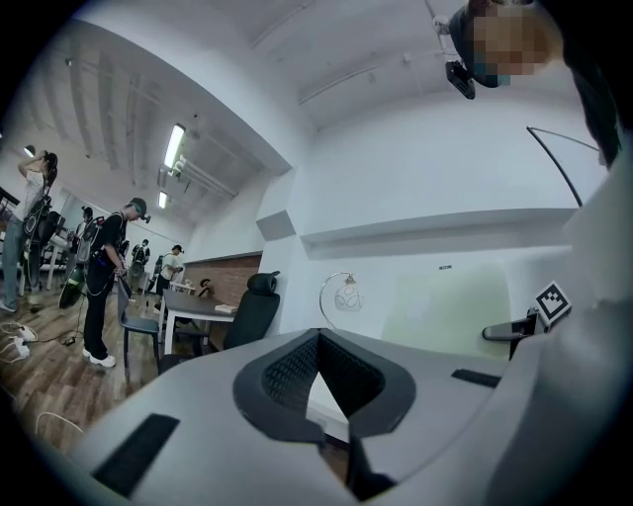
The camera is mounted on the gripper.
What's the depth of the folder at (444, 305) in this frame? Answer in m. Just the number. 0.61
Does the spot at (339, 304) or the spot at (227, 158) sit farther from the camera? spot at (227, 158)
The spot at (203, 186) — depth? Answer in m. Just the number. 2.57
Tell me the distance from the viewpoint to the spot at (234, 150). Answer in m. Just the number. 2.04
